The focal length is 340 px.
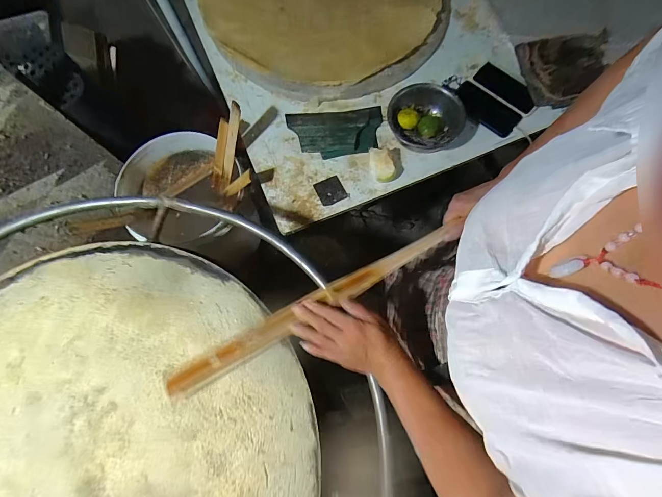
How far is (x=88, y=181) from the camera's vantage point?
837 millimetres

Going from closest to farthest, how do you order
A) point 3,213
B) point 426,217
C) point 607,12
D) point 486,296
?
point 486,296, point 3,213, point 607,12, point 426,217

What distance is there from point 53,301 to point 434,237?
1.975ft

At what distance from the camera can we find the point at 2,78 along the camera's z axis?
0.62m

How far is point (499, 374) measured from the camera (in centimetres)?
23.4

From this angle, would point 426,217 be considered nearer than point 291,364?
No

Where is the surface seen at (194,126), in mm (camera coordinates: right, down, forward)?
(-743, -665, 1826)

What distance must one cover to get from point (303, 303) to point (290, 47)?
703mm

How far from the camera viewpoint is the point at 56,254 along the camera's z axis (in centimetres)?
54.0

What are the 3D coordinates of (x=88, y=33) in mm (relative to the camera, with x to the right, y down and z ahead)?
(-786, -696, 1088)

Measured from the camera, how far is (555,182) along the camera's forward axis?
0.25m

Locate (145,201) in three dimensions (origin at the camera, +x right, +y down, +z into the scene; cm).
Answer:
(-32.6, -8.3, 58.9)

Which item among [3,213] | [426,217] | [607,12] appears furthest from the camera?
[426,217]

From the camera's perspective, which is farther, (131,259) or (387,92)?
(387,92)

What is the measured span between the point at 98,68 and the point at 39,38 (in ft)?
0.54

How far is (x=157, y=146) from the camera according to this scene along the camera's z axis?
0.81 meters

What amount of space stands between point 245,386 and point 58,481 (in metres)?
0.26

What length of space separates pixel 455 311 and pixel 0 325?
651 mm

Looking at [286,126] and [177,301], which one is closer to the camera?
[177,301]

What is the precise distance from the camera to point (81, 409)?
468 millimetres

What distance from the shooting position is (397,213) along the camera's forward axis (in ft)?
4.54

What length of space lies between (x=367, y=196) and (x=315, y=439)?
0.49m

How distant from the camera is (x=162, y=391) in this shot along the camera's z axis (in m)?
0.47
